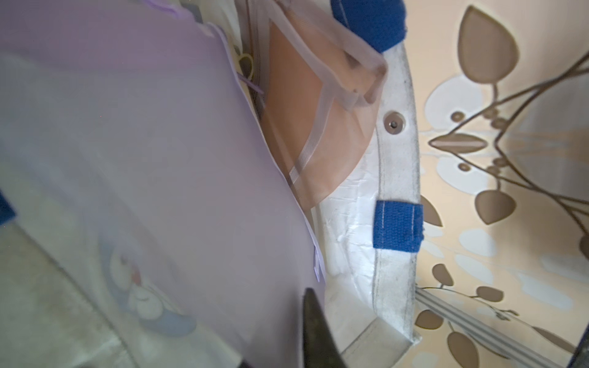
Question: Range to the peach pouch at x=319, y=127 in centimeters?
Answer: 15.2 centimetres

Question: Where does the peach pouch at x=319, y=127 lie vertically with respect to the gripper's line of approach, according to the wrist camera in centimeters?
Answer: up 5.4 centimetres

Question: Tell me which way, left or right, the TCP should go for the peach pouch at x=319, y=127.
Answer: right

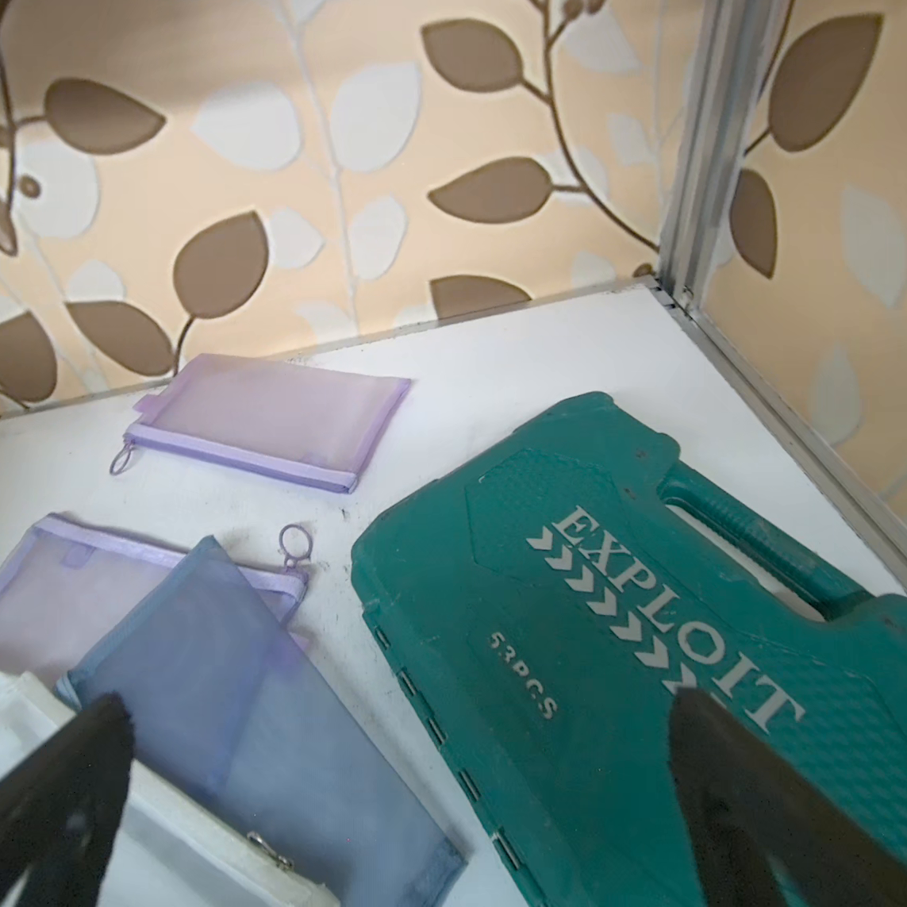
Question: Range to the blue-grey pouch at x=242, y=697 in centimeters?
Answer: 28.0 centimetres

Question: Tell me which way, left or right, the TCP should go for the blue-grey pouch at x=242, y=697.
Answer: left

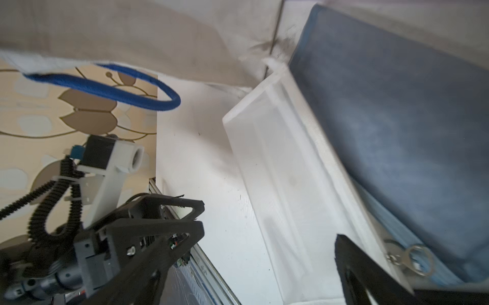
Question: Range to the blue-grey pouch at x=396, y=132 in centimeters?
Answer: 14.4 centimetres

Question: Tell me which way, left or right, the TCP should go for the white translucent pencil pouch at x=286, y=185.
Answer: right

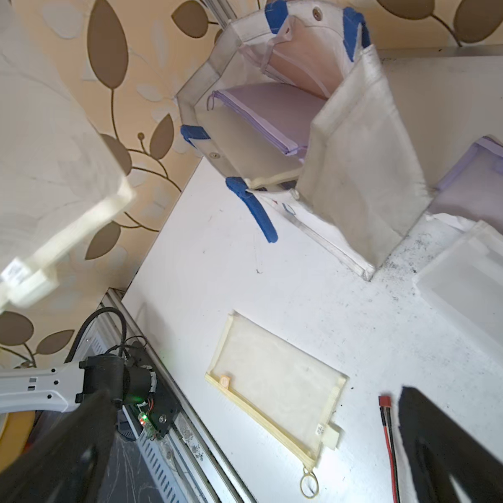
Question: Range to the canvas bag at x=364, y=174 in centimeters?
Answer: 31.6 centimetres

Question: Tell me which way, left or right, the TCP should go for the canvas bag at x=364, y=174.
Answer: right

